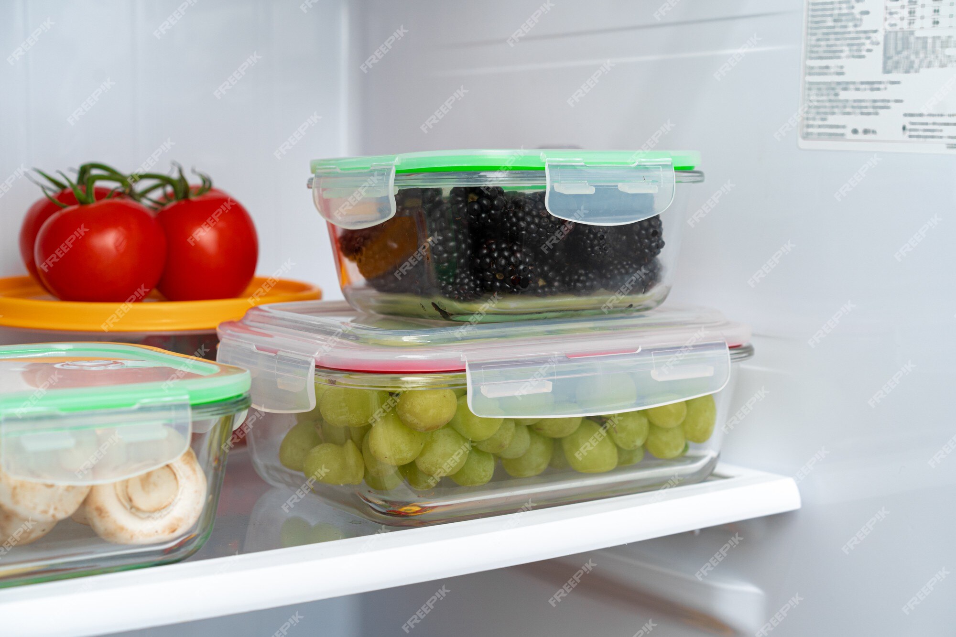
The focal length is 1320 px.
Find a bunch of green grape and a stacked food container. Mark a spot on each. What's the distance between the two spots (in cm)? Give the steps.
Bunch of green grape: at (470, 439), depth ~ 53.9 cm
Stacked food container: at (489, 338), depth ~ 55.4 cm
Gap in the image plane ~ 4.2 cm
Depth gap = 55.4 - 53.9 = 1.5 cm
Distance = sqrt(gap in the image plane**2 + depth gap**2) = sqrt(4.2**2 + 1.5**2) = 4.5 cm
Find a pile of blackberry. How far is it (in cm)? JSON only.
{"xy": [517, 247], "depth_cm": 54.4}
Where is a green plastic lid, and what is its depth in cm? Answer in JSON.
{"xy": [507, 168], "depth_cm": 54.1}
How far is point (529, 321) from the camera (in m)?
0.57
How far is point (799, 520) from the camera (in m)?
0.61
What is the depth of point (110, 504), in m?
0.46
